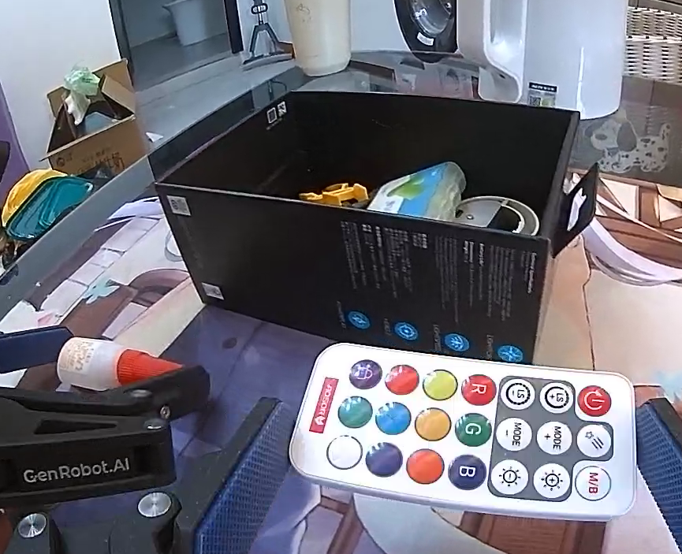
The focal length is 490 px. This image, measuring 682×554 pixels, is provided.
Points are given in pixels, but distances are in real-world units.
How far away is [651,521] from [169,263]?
0.944 ft

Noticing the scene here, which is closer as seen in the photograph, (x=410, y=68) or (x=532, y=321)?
(x=532, y=321)

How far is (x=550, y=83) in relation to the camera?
0.37 metres

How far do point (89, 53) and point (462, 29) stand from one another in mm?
1667

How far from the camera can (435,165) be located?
10.43 inches

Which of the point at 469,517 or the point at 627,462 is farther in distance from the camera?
the point at 469,517

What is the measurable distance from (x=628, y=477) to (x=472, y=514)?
6.9cm

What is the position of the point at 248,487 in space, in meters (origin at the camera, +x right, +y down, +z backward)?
(-0.021, 0.043, -0.093)

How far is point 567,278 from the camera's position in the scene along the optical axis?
0.736 feet

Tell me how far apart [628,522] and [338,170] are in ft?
0.83

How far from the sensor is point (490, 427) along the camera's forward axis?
108 millimetres

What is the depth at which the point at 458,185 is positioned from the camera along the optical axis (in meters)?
0.25

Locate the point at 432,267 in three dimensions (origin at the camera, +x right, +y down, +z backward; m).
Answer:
(0.031, -0.003, -0.165)

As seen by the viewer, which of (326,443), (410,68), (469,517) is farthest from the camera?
(410,68)

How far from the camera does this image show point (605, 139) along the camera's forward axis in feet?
1.12

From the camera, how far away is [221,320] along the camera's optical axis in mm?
246

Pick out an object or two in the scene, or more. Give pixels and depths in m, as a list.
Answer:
- white remote control (466, 435): 0.108 m

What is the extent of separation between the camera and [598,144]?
1.106 ft
